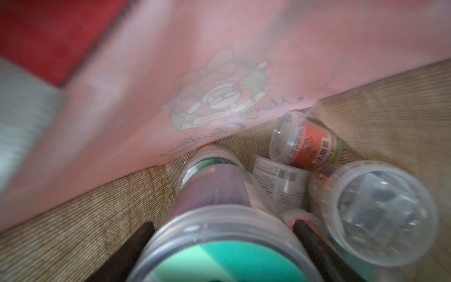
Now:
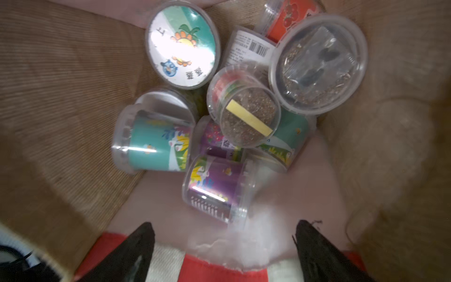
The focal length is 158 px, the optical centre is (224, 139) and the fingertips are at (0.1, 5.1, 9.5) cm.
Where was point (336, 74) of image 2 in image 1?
[400, 214]
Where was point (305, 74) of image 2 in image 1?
[366, 215]
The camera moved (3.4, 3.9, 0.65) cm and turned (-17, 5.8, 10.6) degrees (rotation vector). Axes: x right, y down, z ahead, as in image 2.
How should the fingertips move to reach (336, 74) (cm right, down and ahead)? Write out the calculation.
In image 1: (400, 214)
Lens distortion: small, but non-square pixels can throw off triangulation
Depth by eye ≈ 13.0 cm
Right of the camera ≈ 9.2 cm
Down from the camera ≈ -5.0 cm
Offset = (right, down, depth) - fingertips = (9.2, -5.0, 13.0) - (0.1, 5.1, 9.5) = (9.1, -10.1, 3.5) cm
If I closed now, would that point be between the fingertips? no
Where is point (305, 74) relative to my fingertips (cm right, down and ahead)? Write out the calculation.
In image 1: (366, 215)
Lens distortion: small, but non-square pixels can throw off triangulation
Depth by eye ≈ 13.4 cm
Right of the camera ≈ 6.9 cm
Down from the camera ≈ -5.2 cm
Offset = (right, down, depth) - fingertips = (6.9, -5.2, 13.4) - (0.1, 5.1, 9.5) = (6.8, -10.3, 3.9) cm
If I closed now, would that point be between the fingertips? no
